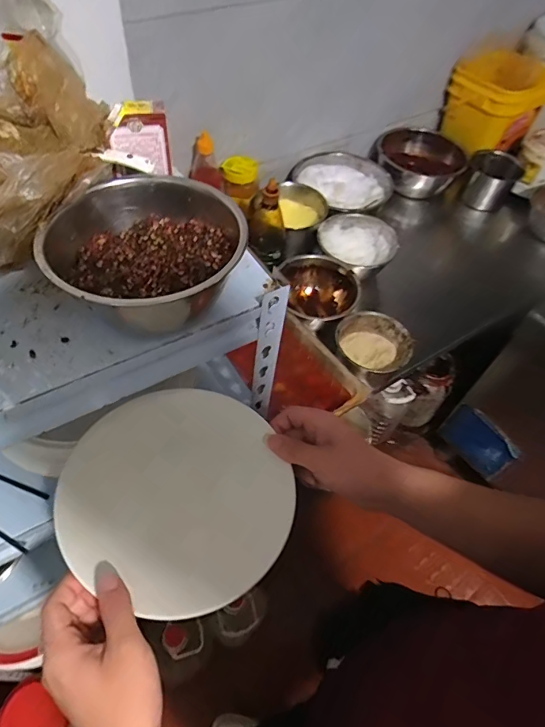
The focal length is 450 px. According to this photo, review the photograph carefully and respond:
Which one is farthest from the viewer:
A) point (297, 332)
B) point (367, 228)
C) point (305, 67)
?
point (305, 67)

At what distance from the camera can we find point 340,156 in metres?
1.164

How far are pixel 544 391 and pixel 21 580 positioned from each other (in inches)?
46.77

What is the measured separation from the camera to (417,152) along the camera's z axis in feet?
4.262

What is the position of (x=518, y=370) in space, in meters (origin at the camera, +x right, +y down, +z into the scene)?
(0.598, 0.020, 1.125)

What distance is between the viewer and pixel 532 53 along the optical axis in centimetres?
115.1

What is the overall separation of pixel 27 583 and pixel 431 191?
4.077 feet

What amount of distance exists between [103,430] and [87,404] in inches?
1.87

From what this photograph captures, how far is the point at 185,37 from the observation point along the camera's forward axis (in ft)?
4.603

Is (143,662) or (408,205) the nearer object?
(143,662)

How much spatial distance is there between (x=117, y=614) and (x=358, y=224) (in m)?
0.917

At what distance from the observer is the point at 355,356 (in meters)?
0.889

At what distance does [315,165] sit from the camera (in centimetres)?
118.0

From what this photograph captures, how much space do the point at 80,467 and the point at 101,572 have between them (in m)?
0.100

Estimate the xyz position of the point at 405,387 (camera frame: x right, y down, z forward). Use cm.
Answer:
(39.0, 7.3, 133.4)

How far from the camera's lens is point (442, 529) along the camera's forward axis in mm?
428

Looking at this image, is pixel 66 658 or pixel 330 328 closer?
pixel 66 658

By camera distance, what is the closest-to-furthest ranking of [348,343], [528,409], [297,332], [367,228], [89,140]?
[89,140] < [297,332] < [348,343] < [367,228] < [528,409]

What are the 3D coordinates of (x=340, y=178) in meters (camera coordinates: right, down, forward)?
(0.173, -0.475, 1.177)

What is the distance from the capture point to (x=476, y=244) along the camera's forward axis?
1209 millimetres

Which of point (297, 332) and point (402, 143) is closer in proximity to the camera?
point (297, 332)

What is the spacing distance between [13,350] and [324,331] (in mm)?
634

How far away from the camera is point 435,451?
1716 mm
